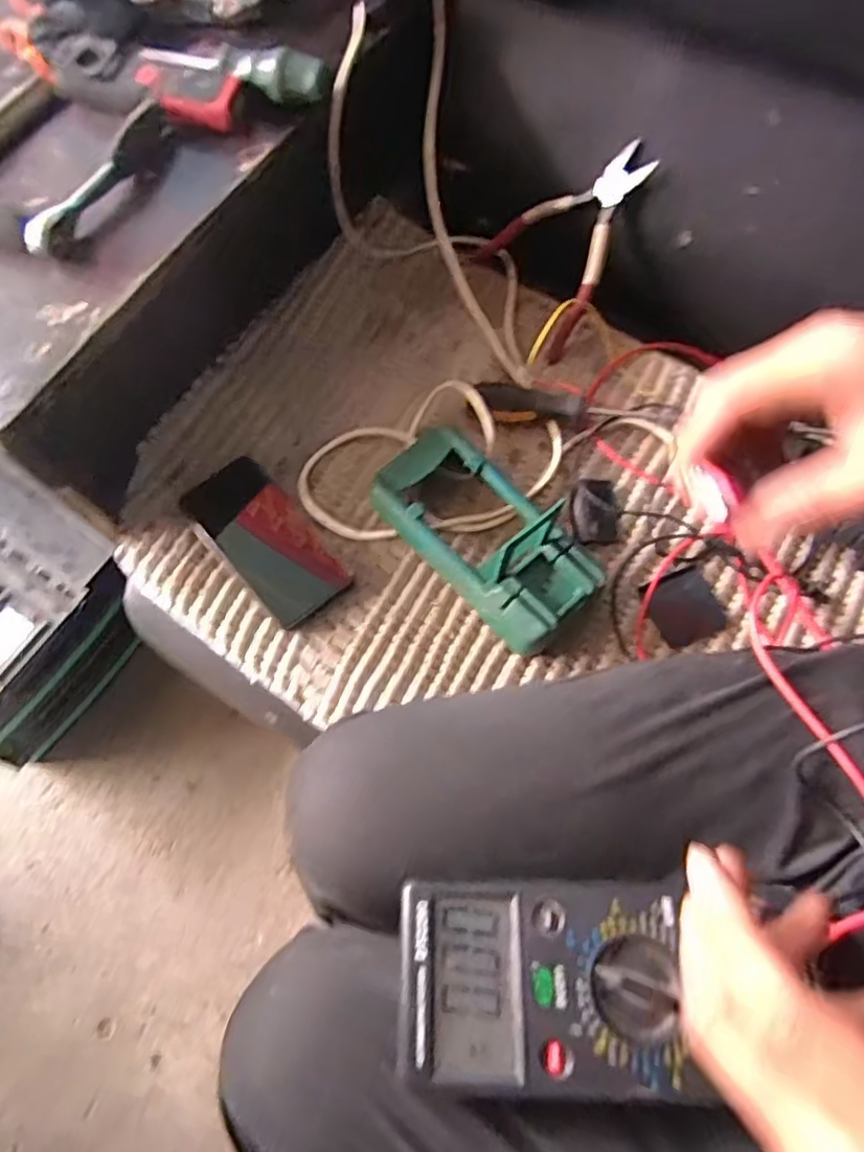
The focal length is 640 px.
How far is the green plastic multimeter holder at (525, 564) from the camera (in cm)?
54.2
